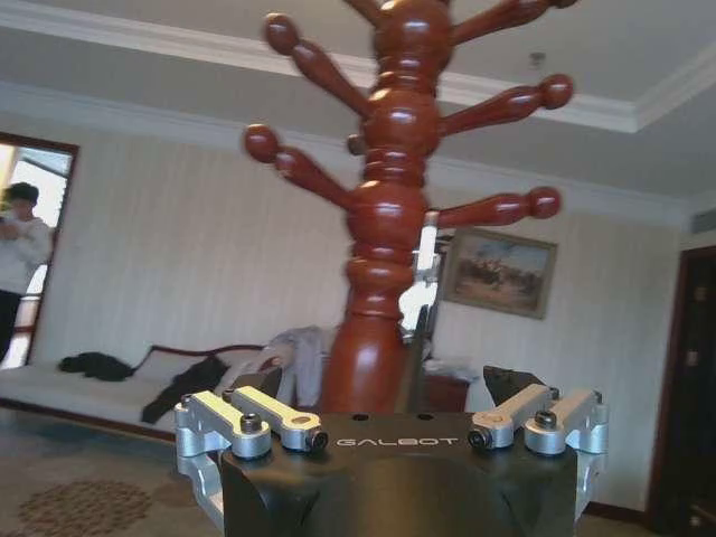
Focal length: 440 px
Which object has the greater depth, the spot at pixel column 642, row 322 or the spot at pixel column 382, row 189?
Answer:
The spot at pixel column 642, row 322 is further.
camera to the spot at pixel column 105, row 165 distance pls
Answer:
Roughly 3.60 m from the viewpoint.
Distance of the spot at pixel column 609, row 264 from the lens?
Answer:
Maybe 3.47 m.
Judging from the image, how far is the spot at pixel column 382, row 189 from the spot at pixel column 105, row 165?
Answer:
Around 3.91 m, point to point.
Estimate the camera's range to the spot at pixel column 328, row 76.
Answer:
Its depth is about 0.39 m.
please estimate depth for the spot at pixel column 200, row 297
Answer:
It's roughly 3.50 m from the lens.
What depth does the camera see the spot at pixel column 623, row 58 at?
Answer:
2.10 m or so.
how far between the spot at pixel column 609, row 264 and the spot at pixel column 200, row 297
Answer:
Approximately 3.25 m.
